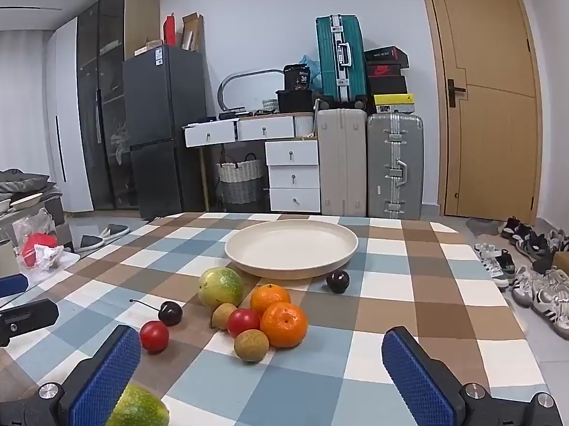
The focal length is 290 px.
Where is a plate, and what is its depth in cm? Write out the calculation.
Position in the image: (283, 248)
Opposite edges: (225, 250), (356, 248)
Apparent size = √((356 − 225)² + (250 − 248)²) = 131 px
Actual size ≈ 19.2 cm
Distance from the camera = focal length × actual size / apparent size = 290 × 19.2 / 131 = 42.5 cm
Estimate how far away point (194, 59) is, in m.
2.117
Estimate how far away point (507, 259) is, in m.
1.017
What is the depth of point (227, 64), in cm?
219.1
